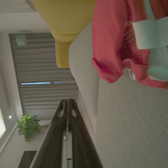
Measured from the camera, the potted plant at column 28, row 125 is 3.08 m away.
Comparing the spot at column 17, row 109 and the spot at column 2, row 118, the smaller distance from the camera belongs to the spot at column 2, row 118.
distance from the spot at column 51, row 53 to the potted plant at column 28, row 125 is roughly 2.29 m
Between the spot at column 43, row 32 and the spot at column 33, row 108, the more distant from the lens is the spot at column 33, row 108.
